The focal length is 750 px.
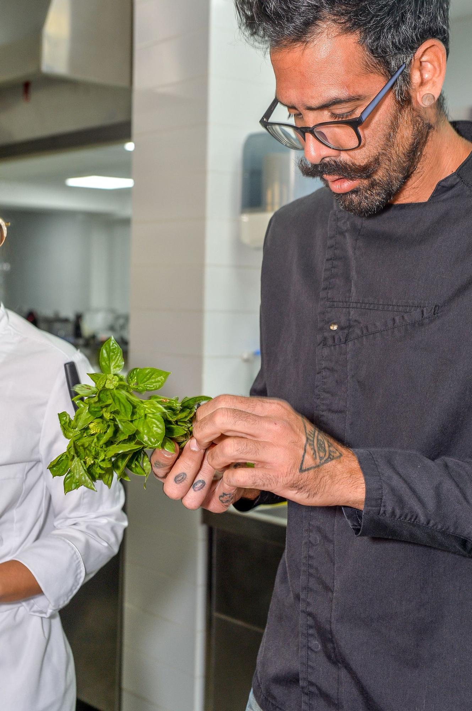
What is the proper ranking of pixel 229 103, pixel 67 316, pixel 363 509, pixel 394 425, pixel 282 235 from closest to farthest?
pixel 363 509
pixel 394 425
pixel 282 235
pixel 229 103
pixel 67 316

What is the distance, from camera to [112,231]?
3188 mm

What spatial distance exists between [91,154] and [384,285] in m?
2.09

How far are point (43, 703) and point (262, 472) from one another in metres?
0.67

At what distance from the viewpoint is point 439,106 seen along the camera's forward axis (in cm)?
107

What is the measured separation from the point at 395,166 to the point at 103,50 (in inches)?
72.7

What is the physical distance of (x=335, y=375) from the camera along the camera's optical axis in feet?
3.60

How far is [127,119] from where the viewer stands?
8.57ft

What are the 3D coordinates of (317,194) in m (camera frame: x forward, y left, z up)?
(1.26, -0.14, 0.27)

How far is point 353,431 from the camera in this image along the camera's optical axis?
1.08 m

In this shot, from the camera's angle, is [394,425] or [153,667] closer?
[394,425]

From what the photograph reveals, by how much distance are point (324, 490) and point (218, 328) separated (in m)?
1.36

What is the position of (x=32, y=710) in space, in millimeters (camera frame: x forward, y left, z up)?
(1212, 327, -572)

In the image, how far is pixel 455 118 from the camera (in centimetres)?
194

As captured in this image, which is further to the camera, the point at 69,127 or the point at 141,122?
the point at 69,127

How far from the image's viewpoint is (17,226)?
11.1 feet

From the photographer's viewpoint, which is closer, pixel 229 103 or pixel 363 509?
pixel 363 509

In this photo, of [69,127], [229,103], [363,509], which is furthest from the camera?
[69,127]

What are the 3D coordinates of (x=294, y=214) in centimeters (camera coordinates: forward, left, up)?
(127, -10, 24)

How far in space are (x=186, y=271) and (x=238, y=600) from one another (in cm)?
95

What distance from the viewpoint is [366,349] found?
1070 mm

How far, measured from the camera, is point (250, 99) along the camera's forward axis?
2.21 m

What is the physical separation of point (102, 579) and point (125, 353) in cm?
96
